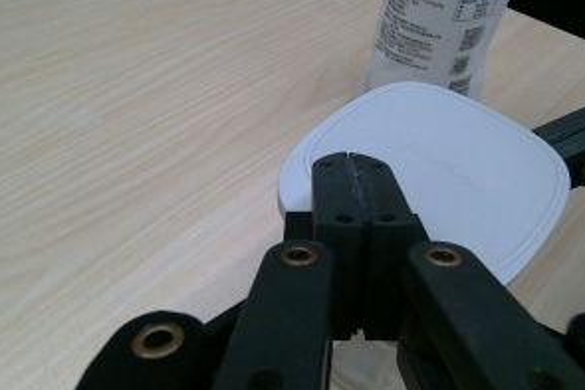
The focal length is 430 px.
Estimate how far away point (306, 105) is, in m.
0.332
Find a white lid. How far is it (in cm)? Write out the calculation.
Position in the image: (480, 175)
Edge pixels: (312, 133), (561, 215)
Apparent span = √((561 − 312)² + (215 − 133)²) = 262 px
Real span ≈ 7.3 cm
Distance = focal length × real span / apparent span = 430 × 7.3 / 262 = 12.0 cm
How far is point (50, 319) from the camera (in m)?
0.207
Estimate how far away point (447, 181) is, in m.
0.118
